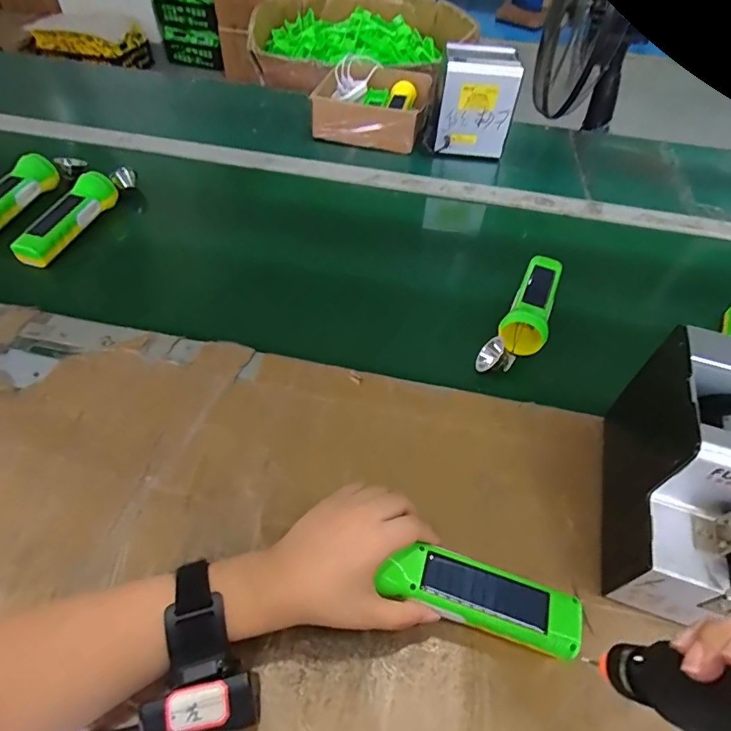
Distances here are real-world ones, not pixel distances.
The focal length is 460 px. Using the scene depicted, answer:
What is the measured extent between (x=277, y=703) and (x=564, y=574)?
24.1 centimetres

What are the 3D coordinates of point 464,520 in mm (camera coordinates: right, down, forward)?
(88, 138, 406)

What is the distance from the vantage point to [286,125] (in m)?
0.86

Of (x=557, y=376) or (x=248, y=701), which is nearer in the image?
(x=248, y=701)

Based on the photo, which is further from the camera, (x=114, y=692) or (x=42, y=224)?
(x=42, y=224)

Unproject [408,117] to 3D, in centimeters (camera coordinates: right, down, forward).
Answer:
(7.6, -43.8, 80.7)

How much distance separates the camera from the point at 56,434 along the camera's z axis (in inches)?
17.14

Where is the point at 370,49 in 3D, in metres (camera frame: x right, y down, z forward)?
(0.015, -0.892, 1.292)

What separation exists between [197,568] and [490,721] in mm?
227

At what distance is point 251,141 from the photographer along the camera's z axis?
0.87m

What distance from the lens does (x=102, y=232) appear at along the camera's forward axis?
671 mm

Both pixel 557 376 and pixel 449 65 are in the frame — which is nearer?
pixel 449 65

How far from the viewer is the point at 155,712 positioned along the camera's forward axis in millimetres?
284

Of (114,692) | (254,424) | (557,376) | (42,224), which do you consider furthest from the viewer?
(557,376)

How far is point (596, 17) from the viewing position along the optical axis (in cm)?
94.7

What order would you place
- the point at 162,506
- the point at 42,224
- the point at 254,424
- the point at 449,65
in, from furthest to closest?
the point at 449,65 > the point at 42,224 > the point at 254,424 > the point at 162,506

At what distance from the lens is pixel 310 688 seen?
321 mm

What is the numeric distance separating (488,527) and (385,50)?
138.5 cm

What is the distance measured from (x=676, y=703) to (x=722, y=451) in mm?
154

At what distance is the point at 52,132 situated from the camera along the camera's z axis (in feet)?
2.70

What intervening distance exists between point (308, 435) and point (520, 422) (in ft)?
0.69

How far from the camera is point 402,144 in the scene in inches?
32.72

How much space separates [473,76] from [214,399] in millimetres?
649
